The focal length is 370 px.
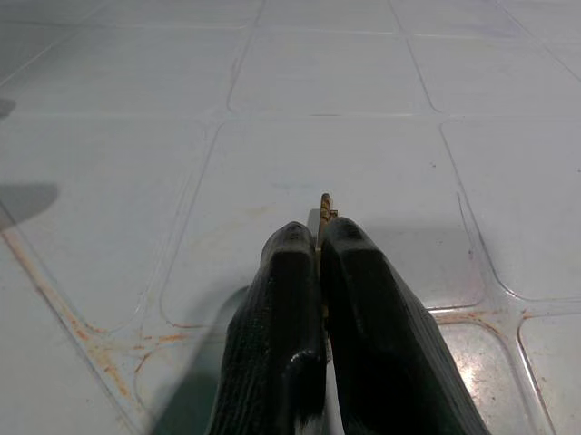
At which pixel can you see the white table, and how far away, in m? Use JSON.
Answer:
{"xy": [135, 137], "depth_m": 0.158}

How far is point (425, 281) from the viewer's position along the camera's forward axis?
0.380 feet

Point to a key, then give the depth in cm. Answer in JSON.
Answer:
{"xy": [324, 207], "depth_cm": 12.7}

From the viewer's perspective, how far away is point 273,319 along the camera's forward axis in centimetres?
6.2

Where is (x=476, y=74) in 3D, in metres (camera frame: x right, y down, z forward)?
(0.111, -0.082, 0.217)

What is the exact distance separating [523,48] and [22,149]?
1.001 ft

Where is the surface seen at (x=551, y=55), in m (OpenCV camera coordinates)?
(0.178, -0.107, 0.249)

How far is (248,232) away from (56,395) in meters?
0.067

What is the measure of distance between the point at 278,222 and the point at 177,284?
0.039 m

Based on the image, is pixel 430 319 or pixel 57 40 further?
pixel 57 40

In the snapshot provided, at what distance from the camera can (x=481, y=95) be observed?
0.655ft

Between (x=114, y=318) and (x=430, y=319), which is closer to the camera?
(x=430, y=319)

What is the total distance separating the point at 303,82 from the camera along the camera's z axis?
195mm

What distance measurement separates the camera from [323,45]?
0.226 m

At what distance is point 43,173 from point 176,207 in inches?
2.35

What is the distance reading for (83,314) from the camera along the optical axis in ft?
0.343

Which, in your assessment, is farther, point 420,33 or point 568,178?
point 420,33

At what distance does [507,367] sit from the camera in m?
0.099

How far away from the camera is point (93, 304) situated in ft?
0.350
